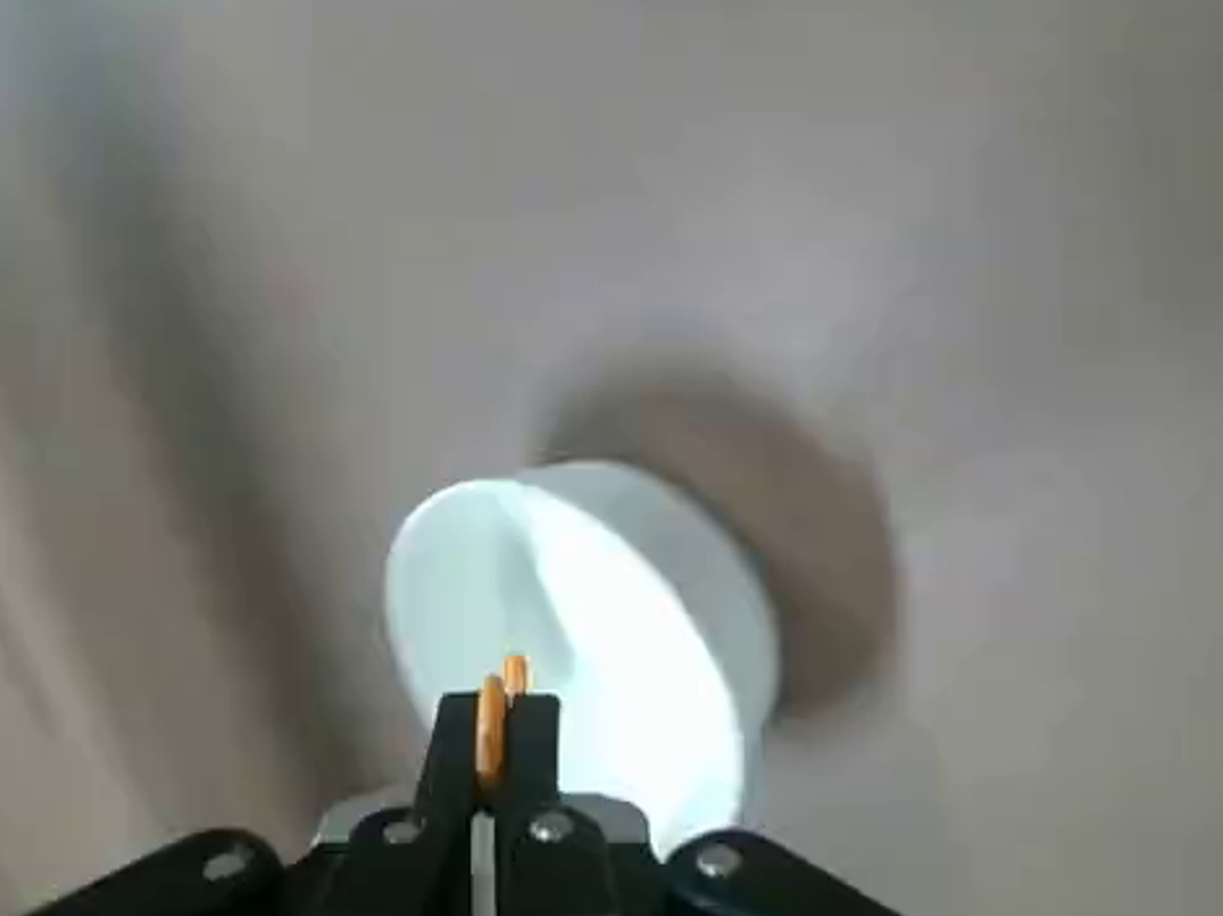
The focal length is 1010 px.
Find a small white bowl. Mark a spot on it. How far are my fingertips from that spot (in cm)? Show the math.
Where the fingertips would meet: pixel (505, 742), depth: about 15.6 cm
Small white bowl: pixel (589, 568), depth: about 27.4 cm
Ahead = object depth - fingertip depth = 27.4 - 15.6 = 11.8 cm
Right of the fingertips: about 1.6 cm
Down from the fingertips: about -0.6 cm
Total distance = sqrt(ahead^2 + right^2 + down^2) = sqrt(11.8^2 + 1.6^2 + (-0.6)^2) = 11.9 cm
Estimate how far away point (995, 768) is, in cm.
24.0
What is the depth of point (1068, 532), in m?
0.21
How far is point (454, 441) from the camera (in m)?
0.32
